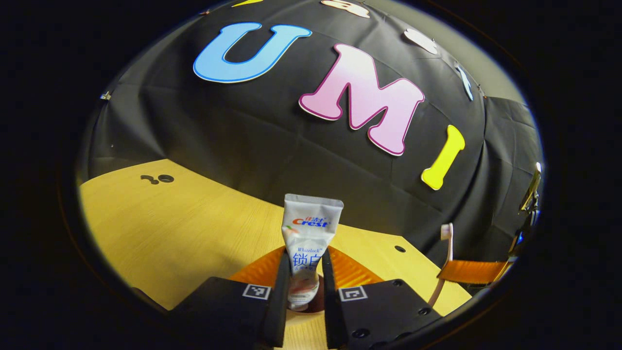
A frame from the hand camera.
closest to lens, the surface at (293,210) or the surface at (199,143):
the surface at (293,210)
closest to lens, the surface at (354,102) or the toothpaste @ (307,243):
the toothpaste @ (307,243)
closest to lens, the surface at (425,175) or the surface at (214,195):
the surface at (214,195)
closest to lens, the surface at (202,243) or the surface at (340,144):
the surface at (202,243)
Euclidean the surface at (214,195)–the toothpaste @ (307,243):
372 millimetres
